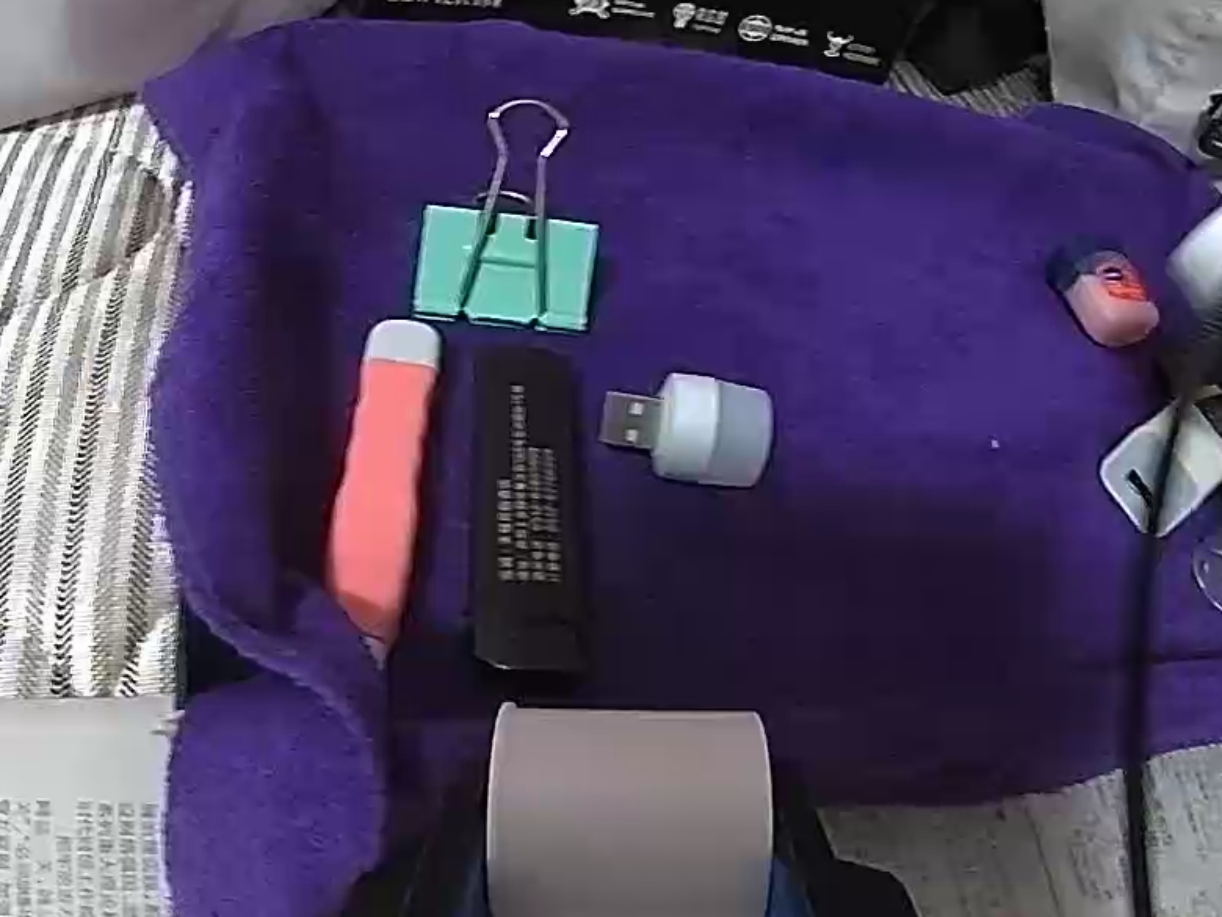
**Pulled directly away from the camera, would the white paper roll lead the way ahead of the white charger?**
No

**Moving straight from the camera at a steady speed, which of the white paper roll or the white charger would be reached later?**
The white charger

